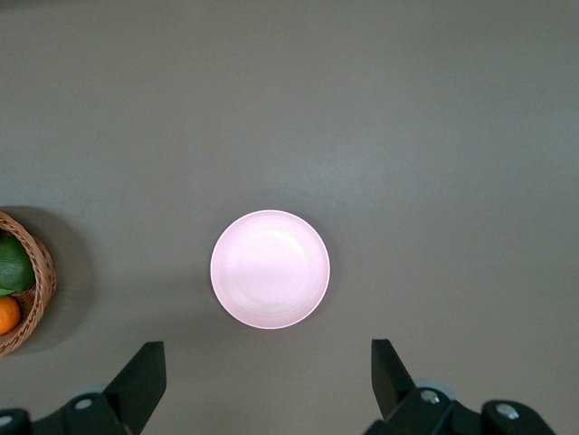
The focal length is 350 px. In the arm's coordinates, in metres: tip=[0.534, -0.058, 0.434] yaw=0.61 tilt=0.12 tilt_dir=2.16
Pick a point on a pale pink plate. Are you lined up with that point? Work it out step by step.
Pale pink plate: pixel (270, 260)
Going straight down, the gripper lands at: (282, 254)
Error right in the picture ≈ -0.021 m
Error up in the picture ≈ -0.010 m
Picture right, in the arm's axes = (cos(yaw), sin(yaw)) = (cos(0.61), sin(0.61)) = (0.820, 0.573)
Picture up, in the arm's axes = (-sin(yaw), cos(yaw)) = (-0.573, 0.820)
Move = error right × picture right + error up × picture up = -0.021 × (0.820, 0.573) + (-0.010) × (-0.573, 0.820) = (-0.011, -0.020) m
New position = tip + move = (0.534, -0.058) + (-0.011, -0.020) = (0.523, -0.078) m
Distance to move = √((-0.011)² + (-0.020)²) = 0.023 m
Lined up (within 0.02 m)? 0.023 ≥ 0.02, so no
